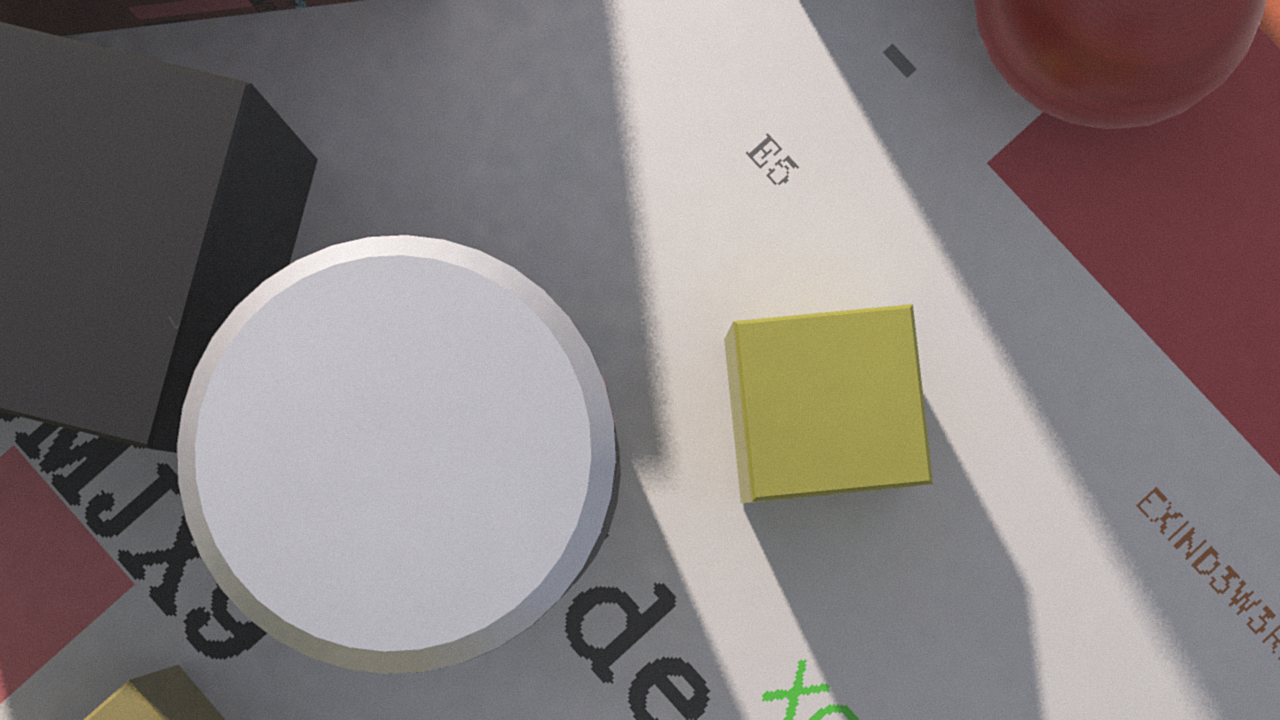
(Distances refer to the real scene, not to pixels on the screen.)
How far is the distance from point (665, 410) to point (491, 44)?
0.315ft

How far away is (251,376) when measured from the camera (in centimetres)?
28.3

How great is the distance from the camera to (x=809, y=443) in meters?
0.354

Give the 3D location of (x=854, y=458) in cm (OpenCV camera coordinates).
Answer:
(4.5, 2.1, 35.4)

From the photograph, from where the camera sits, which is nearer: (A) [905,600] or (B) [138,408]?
(B) [138,408]

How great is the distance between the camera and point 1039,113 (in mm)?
400

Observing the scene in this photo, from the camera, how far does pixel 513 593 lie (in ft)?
0.917

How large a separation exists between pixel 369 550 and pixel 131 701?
0.097 meters

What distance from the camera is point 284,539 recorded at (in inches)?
11.03

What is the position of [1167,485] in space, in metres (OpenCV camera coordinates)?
(0.122, 0.029, 0.392)

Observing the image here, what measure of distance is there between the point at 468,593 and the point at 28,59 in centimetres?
14.1

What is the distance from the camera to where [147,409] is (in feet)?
1.054

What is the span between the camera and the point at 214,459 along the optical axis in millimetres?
282

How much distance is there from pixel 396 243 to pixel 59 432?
0.144m

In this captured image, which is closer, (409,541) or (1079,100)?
(409,541)

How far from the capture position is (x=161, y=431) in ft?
1.068

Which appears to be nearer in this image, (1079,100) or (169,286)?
(169,286)
